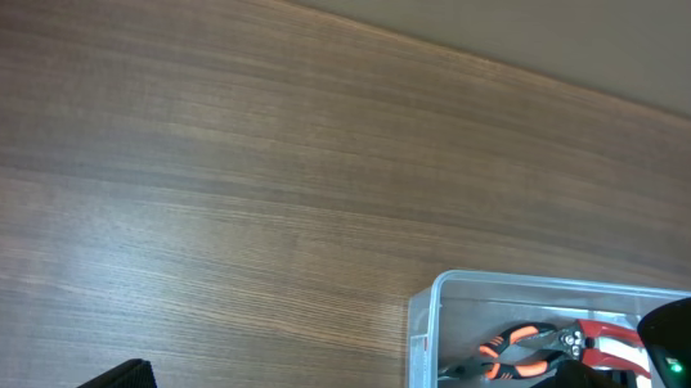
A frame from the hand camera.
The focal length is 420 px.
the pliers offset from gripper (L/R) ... Right: 8.7 inches
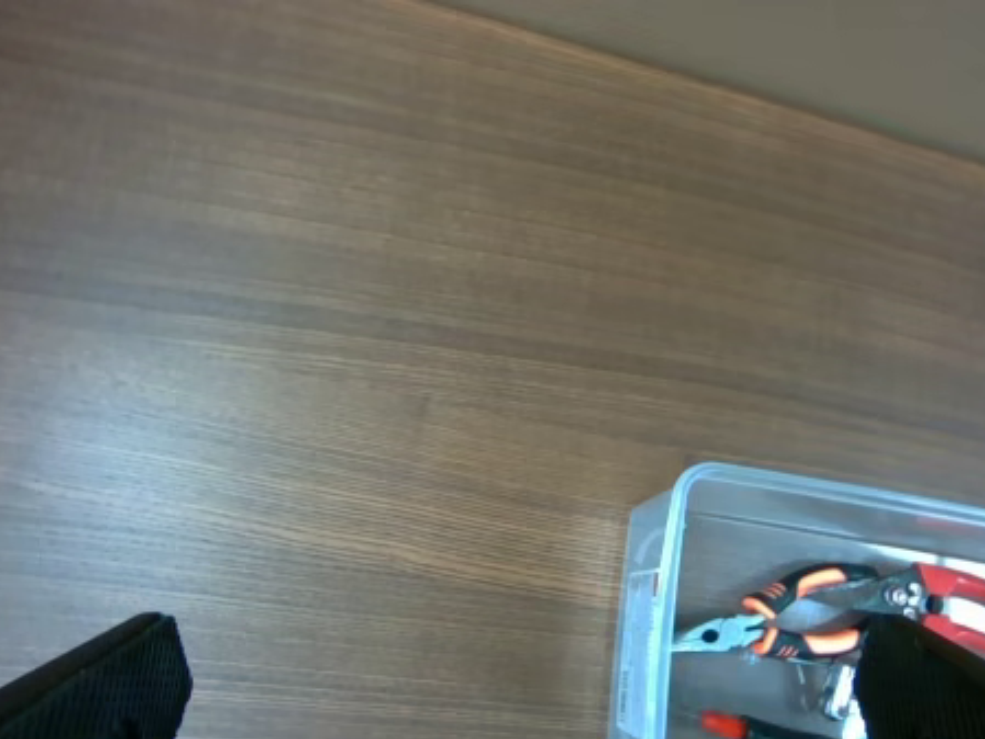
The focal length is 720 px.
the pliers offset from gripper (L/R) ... Right: 9.1 inches
